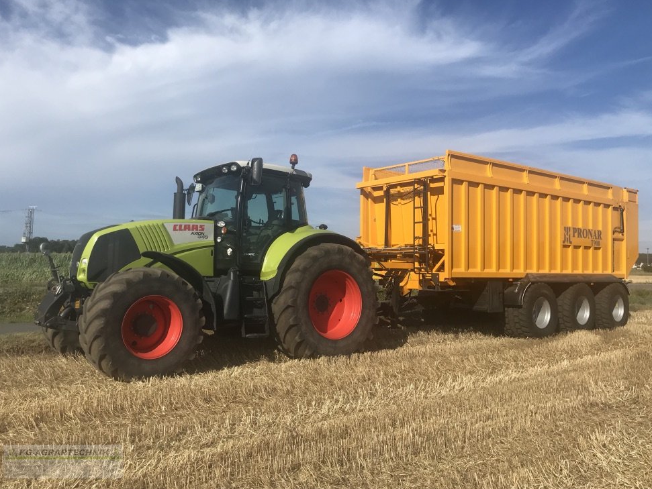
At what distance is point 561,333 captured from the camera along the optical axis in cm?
1054

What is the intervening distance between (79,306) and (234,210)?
6.87 feet

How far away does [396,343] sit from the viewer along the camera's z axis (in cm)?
890

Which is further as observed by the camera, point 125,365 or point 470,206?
point 470,206

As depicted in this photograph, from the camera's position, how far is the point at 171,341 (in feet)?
20.9

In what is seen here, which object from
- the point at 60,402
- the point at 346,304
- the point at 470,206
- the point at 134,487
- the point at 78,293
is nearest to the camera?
the point at 134,487

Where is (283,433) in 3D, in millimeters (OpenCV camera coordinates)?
(-321, 1415, 4506)

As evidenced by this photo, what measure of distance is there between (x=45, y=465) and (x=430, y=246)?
6.63 metres

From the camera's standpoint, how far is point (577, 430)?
4625 mm

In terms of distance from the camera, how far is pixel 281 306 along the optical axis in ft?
23.5

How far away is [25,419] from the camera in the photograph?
190 inches

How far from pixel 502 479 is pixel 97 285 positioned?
14.4 feet

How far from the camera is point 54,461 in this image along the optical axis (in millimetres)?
3877

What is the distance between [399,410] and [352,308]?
9.28 feet

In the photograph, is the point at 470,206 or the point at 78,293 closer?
the point at 78,293

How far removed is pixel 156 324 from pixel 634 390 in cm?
492

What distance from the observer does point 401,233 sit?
10113 millimetres

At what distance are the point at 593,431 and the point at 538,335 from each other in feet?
18.4

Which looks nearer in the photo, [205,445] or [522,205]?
[205,445]

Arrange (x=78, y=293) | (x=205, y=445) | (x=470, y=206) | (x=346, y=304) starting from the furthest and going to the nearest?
(x=470, y=206) > (x=346, y=304) > (x=78, y=293) > (x=205, y=445)

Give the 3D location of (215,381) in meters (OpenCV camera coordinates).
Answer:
(-1.12, 1.39, 6.11)

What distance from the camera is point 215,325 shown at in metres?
6.74

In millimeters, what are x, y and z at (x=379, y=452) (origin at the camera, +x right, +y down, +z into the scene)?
(362, 1421, 4117)
